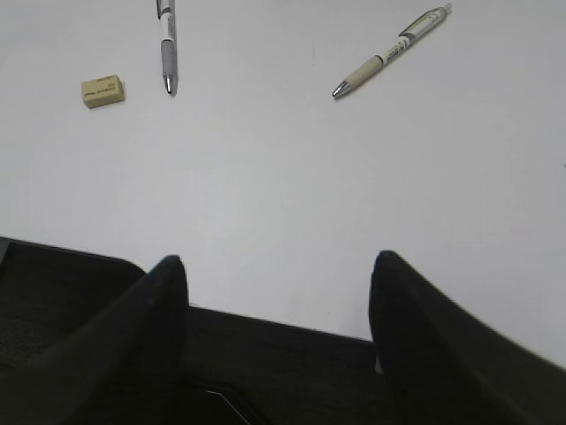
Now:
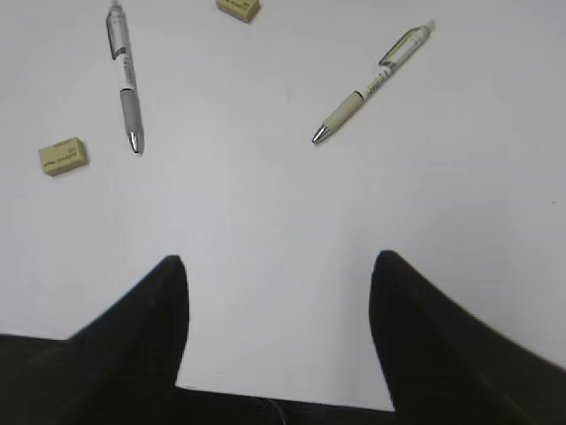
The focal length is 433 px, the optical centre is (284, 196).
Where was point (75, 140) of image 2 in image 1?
[115, 77]
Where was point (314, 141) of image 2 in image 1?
[334, 95]
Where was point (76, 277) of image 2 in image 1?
[98, 195]
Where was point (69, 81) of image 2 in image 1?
[117, 33]
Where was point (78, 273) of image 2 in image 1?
[100, 192]
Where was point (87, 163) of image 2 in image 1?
[123, 100]
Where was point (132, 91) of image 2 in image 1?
[171, 42]
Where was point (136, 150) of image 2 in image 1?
[170, 91]
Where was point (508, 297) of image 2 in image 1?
[515, 245]
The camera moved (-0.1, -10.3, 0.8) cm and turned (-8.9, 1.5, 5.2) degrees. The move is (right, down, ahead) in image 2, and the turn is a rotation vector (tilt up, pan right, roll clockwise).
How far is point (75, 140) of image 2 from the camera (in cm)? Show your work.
Match in image 1: (115, 77)
Lens distortion: small
With the camera's turn undone = (115, 77) rotated by (8.9, -1.5, -5.2) degrees = (78, 17)
Shift in y = 17 − 140 = -123 px
Pixels from centre = 17 − 196 = -179 px
Depth = (focal length × move down − pixels from centre × move ahead) / shift = (433 × (-10.3) − (-179) × 0.8) / (-123) = (-4459.9 − (-143.2)) / (-123) = -4316.7 / (-123) = 35.1 cm
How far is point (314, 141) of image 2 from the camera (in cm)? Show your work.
Match in image 1: (334, 95)
Lens distortion: small
With the camera's turn undone = (334, 95) rotated by (8.9, -1.5, -5.2) degrees = (312, 17)
Shift in y = 17 − 141 = -124 px
Pixels from centre = 17 − 196 = -179 px
Depth = (focal length × move down − pixels from centre × move ahead) / shift = (433 × (-10.3) − (-179) × 0.8) / (-124) = (-4459.9 − (-143.2)) / (-124) = -4316.7 / (-124) = 34.8 cm
